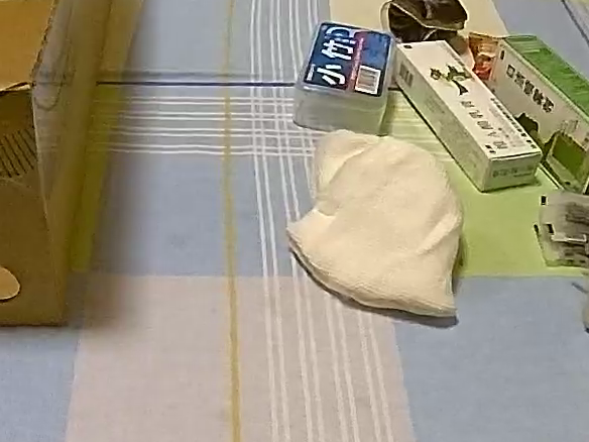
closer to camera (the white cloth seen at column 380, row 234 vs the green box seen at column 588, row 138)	the white cloth
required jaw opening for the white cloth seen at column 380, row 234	3.0 inches
